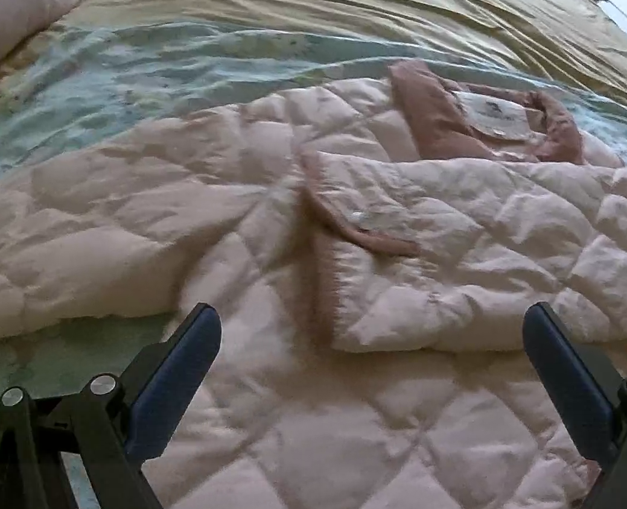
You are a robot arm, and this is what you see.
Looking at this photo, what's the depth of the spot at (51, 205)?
I'd estimate 0.26 m.
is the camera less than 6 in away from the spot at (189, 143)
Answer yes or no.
No.
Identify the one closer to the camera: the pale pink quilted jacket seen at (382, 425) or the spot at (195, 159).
Looks like the pale pink quilted jacket seen at (382, 425).
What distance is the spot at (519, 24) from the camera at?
It's roughly 0.55 m from the lens.
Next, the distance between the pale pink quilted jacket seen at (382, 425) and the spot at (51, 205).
approx 0.30 m
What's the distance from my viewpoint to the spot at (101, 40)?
Its depth is about 0.43 m.
